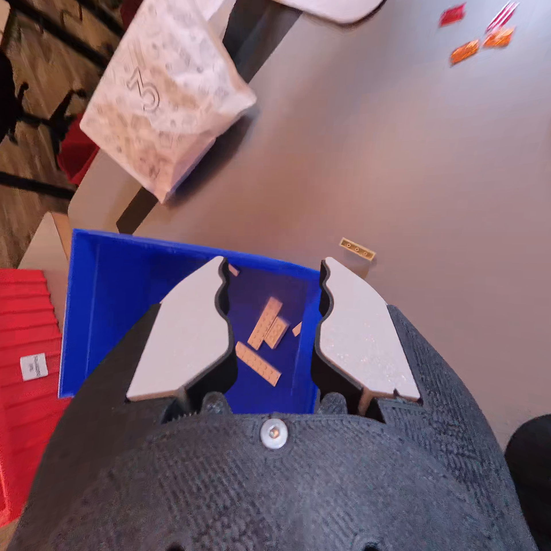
Q: Say how much deeper the spot at column 303, row 371 sits than the spot at column 234, row 539. In mm, please. Tell me briefly.
A: The spot at column 303, row 371 is 157 mm farther back.
Q: Work out how far the spot at column 475, row 207 is from the camera's viewpoint. In mm, please. Tell me briefly.
A: 181 mm or so.
Q: Is the spot at column 303, row 238 or is the spot at column 27, row 306 the farther one from the camera? Tell me briefly.
A: The spot at column 27, row 306, I'd say.
Q: camera to the spot at column 360, row 71 distance pls
In mm, please. Tell me briefly.
A: 222 mm, roughly.
Q: Could you work out the distance between the spot at column 475, row 207 and the spot at column 27, row 306 in mm? Tell me briefly.
A: I get 677 mm.
Q: What is the true 3D distance from the spot at column 303, row 238 to the spot at column 360, row 71 in mm? Tell me briefly.
A: My estimate is 167 mm.
Q: For this image, is the spot at column 105, row 19 less than 970 mm away from the camera? True or false?
A: False
